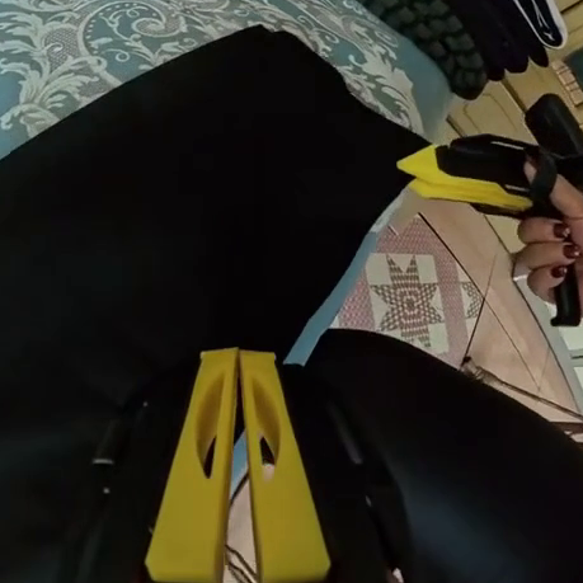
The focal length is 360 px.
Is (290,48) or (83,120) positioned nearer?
(83,120)

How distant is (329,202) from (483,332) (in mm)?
1889

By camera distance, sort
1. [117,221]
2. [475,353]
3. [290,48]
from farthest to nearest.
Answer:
1. [475,353]
2. [290,48]
3. [117,221]

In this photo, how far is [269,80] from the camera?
16.49 inches

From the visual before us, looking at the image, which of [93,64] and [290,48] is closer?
[93,64]

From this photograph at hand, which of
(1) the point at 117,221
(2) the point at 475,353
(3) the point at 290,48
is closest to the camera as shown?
(1) the point at 117,221

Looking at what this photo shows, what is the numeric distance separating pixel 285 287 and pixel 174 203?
13.4 cm

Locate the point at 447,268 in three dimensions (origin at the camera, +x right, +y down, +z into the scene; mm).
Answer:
(826, -144, 1834)

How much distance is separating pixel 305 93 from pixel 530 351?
2545 millimetres

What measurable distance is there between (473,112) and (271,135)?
62.86 inches

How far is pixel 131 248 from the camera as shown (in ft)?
0.981

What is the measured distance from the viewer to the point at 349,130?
1.487ft

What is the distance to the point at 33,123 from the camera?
0.283 m

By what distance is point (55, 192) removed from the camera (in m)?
0.280

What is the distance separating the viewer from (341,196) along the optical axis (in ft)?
1.366

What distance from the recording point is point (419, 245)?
174.6cm

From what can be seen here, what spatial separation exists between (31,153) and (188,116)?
16.5 centimetres

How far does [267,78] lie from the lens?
1.372 feet

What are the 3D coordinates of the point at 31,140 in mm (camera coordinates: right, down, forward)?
(-243, -163, 279)

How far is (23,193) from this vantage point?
10.50 inches

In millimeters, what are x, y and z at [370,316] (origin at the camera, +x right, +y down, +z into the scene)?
(330, 98, 1487)

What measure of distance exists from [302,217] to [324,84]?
22.4cm

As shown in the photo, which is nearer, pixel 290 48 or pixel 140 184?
pixel 140 184
